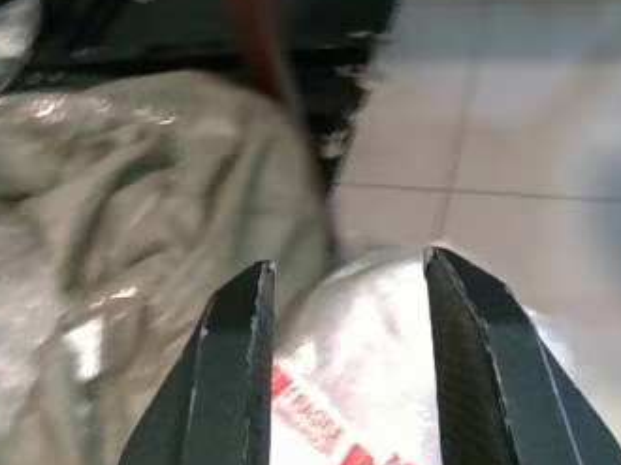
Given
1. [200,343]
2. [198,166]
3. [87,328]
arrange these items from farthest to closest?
[198,166] → [87,328] → [200,343]

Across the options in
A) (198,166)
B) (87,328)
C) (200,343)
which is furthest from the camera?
(198,166)

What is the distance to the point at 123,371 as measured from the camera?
0.594 metres

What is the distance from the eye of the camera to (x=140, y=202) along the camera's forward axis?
708 millimetres

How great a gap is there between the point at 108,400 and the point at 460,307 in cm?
53.1

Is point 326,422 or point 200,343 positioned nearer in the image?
point 200,343

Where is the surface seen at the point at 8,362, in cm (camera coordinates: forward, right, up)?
(66.0, -25.9, -11.1)

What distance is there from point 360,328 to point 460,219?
0.461 meters

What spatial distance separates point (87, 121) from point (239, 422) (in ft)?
2.692

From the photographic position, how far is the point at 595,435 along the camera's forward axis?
0.253 ft

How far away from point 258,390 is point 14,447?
1.760ft

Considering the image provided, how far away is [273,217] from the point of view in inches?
30.94

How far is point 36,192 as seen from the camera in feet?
2.652

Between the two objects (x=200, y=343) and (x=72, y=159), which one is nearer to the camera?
(x=200, y=343)

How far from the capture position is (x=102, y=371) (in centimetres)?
58.5

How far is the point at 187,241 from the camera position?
2.173 feet

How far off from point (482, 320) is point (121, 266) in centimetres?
61.8

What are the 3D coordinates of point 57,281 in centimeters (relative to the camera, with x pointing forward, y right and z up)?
(68.4, -22.6, -4.3)

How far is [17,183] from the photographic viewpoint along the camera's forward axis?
0.808 meters

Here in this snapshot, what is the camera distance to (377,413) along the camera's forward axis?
701mm

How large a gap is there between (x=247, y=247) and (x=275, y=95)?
270mm

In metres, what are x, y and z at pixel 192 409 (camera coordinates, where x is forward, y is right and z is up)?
(0.080, -0.012, -0.018)
